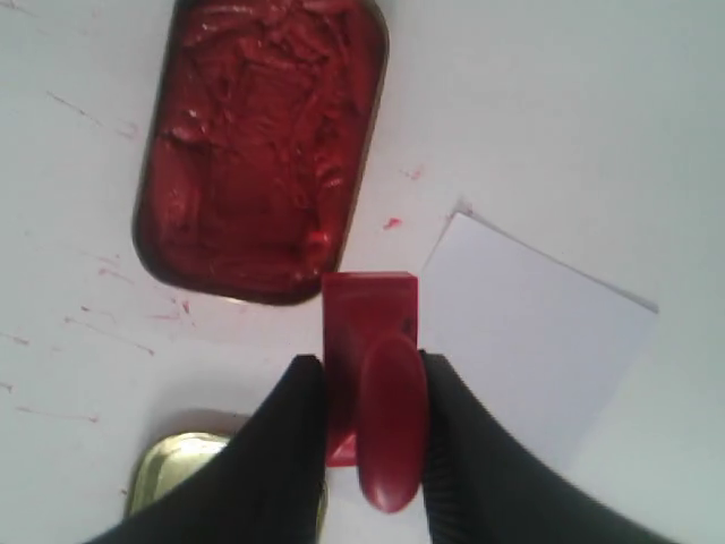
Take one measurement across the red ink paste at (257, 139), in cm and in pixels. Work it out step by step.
Actual span ≈ 8.4 cm
Edge pixels: (156, 120), (361, 160)
Apparent span = √((361 − 156)² + (160 − 120)²) = 209 px
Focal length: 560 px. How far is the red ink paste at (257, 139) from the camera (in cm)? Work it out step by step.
Depth = focal length × actual span ÷ apparent span = 560 × 8.4 ÷ 209 = 22.5 cm
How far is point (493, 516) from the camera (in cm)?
6.4
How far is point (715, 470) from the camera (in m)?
0.265
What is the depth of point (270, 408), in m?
0.092
